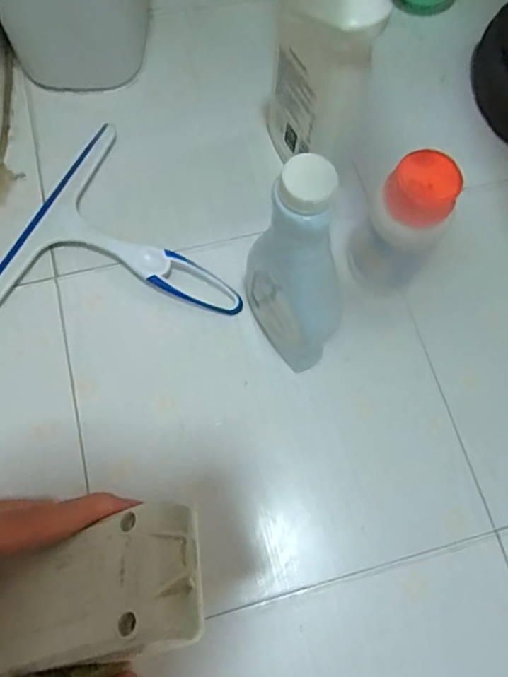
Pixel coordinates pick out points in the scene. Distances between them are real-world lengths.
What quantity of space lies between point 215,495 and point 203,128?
366mm

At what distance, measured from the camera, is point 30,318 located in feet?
1.501

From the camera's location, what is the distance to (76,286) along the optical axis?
469 millimetres

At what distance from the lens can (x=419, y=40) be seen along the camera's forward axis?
0.603 meters

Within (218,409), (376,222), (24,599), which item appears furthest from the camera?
(218,409)

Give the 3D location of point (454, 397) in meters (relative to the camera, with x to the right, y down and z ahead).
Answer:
(0.175, 0.051, 0.452)

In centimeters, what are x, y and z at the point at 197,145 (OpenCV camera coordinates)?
(-5.8, -19.8, 53.2)

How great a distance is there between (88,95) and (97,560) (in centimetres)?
49.1

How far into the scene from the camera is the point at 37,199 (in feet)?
1.630

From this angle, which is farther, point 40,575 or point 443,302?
point 443,302

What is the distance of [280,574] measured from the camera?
39.1 cm

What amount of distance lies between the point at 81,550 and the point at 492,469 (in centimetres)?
34.0

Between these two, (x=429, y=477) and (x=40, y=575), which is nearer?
(x=40, y=575)

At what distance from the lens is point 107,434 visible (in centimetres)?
41.5

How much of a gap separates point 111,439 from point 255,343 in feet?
0.470

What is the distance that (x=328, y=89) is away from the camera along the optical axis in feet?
1.320

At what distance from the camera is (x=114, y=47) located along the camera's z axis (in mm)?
509

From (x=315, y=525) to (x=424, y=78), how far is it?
0.491 m

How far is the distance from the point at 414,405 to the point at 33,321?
0.341 m

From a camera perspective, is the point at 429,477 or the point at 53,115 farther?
the point at 53,115

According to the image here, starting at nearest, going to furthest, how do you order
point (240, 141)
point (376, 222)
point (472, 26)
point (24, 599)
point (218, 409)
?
point (24, 599), point (376, 222), point (218, 409), point (240, 141), point (472, 26)

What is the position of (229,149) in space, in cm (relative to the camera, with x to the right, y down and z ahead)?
(-2.5, -19.1, 52.4)

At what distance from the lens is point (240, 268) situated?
489 millimetres
